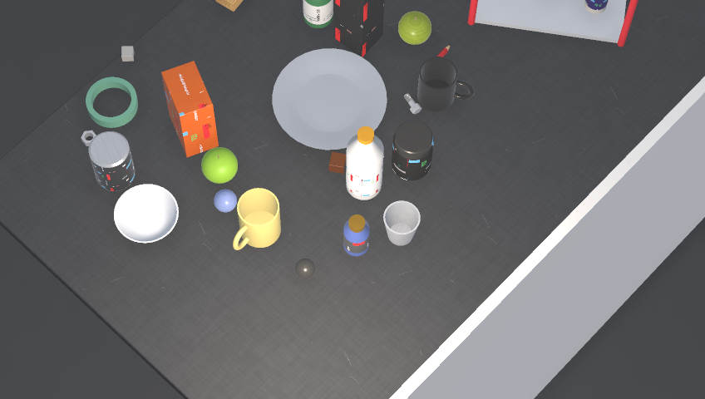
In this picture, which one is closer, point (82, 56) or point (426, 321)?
point (426, 321)

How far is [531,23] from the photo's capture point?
10.907 ft

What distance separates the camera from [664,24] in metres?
3.341

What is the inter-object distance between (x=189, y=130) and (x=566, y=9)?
79.2cm

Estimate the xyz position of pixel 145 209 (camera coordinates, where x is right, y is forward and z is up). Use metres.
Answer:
(-0.384, 3.160, -0.018)

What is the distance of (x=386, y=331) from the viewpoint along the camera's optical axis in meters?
3.069

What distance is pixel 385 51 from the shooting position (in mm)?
3309

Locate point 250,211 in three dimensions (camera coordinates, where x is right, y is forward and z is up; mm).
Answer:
(-189, 3152, -22)

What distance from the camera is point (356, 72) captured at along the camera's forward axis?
327.7cm

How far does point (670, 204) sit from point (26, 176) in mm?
1315

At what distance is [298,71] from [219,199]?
0.316 metres

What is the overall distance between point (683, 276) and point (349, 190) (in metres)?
1.172

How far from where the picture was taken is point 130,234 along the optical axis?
3.126 m

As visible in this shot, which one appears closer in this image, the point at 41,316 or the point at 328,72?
the point at 328,72

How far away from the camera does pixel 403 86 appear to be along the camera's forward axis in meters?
3.277

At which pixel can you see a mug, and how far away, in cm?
[258, 219], 315.4 cm

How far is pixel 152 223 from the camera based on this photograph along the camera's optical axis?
3.149m

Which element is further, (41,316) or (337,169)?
(41,316)
